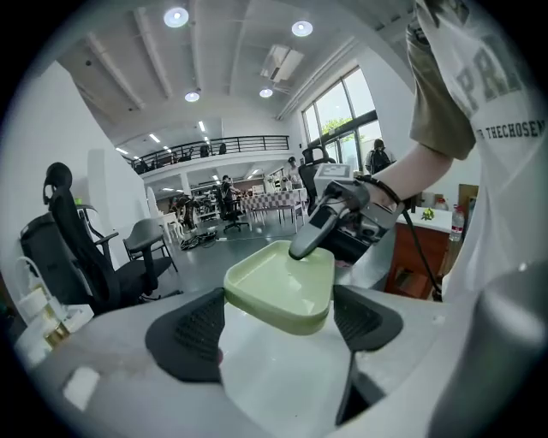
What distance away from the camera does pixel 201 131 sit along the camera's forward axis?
5.267 metres

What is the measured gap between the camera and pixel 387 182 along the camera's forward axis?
0.553ft

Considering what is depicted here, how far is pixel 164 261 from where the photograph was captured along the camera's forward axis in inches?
27.37

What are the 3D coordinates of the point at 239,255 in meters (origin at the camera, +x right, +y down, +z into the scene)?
(-0.518, 0.438, 1.681)

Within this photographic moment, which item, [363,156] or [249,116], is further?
[249,116]

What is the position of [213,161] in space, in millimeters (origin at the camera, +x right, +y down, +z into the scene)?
(-2782, -2712, 4962)

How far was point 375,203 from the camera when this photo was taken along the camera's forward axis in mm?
165

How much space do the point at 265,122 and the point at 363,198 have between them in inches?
284.21

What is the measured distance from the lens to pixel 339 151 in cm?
384.7

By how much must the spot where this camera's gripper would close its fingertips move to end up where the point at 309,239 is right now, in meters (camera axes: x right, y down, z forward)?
(0.031, -0.034, 0.045)

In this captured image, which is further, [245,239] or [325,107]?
[325,107]

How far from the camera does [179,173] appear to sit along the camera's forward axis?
4.533m

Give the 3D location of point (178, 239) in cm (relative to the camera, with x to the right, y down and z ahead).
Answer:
(-265.0, 42.7, 294.4)

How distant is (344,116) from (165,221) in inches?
239.38

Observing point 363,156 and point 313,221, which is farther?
point 363,156

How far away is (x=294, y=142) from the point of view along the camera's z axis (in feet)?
17.938

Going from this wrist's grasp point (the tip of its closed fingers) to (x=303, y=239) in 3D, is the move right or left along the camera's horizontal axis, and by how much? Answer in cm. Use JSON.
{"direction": "right", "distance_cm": 2.5}

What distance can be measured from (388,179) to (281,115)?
7267 millimetres

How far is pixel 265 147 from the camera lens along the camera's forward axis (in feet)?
18.426

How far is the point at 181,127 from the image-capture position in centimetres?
467.0

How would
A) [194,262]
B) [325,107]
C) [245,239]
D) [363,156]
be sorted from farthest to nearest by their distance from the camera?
[325,107] > [363,156] > [245,239] > [194,262]

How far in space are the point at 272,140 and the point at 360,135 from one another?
4.099 meters

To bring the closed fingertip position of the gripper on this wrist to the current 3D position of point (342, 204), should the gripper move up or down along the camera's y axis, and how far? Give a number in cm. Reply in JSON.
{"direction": "up", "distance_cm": 8.0}

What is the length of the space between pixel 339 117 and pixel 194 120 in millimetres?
6309

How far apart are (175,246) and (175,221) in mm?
961

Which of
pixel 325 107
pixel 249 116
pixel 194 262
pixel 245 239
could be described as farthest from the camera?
pixel 249 116

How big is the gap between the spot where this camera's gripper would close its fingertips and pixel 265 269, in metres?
0.036
